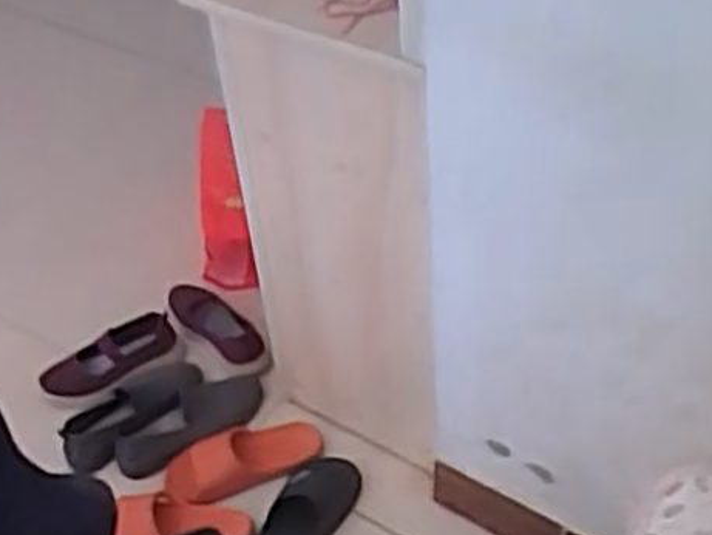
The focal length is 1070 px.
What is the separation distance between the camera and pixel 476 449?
4.939ft

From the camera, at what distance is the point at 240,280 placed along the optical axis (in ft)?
6.29

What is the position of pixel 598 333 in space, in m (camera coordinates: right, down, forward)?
(0.271, 0.073, 1.207)

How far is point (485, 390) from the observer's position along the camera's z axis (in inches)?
56.08

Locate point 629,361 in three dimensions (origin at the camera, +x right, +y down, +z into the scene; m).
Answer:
(0.303, 0.104, 1.198)

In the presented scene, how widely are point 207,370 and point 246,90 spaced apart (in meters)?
0.61

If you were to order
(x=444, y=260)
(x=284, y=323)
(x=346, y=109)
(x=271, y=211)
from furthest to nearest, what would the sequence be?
(x=284, y=323) → (x=271, y=211) → (x=444, y=260) → (x=346, y=109)

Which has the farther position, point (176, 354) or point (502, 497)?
point (176, 354)

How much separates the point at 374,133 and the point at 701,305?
401mm

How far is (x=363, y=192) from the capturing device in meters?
1.34

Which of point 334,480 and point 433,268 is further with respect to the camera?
point 334,480

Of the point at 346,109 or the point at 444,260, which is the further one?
the point at 444,260

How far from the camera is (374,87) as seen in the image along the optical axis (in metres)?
1.14

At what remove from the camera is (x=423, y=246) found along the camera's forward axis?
1.35 m

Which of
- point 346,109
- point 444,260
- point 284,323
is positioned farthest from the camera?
point 284,323

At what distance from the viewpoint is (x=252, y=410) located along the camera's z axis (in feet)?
5.85

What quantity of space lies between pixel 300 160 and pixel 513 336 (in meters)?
0.35

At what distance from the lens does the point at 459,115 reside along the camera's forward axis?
3.951ft

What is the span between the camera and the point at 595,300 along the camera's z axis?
1179mm

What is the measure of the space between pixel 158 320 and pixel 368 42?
2.673 feet

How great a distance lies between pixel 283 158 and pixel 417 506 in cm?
58.1

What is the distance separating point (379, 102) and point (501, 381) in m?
0.43

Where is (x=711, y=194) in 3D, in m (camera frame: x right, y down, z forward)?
(0.336, -0.070, 1.023)
